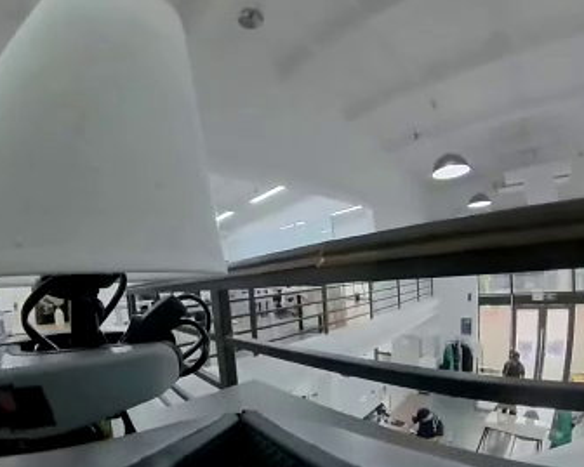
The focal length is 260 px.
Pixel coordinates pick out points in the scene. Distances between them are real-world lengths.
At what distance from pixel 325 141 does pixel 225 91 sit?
178.3 cm

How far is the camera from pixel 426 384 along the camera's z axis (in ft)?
1.18

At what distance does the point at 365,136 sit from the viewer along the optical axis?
4910 mm

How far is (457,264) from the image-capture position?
1.126 feet

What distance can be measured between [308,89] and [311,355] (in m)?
3.91

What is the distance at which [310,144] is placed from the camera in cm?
390.7

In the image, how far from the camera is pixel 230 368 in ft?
2.47

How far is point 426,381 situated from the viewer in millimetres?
362

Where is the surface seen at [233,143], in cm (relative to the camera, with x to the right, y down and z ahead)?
(-64.1, -106.0, 297.7)

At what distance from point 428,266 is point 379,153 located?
5.46 metres

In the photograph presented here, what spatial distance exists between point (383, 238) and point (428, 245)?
76 mm

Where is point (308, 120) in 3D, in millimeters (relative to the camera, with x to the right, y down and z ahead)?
(270, -1656, 3859)

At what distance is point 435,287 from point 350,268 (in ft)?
24.67

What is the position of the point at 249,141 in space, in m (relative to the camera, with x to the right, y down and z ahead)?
(-0.485, -1.123, 3.138)

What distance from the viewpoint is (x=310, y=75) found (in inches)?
135.28

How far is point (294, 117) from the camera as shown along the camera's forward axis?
367.1 centimetres

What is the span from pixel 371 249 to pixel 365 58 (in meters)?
3.69

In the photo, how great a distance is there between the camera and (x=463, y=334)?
6244 millimetres
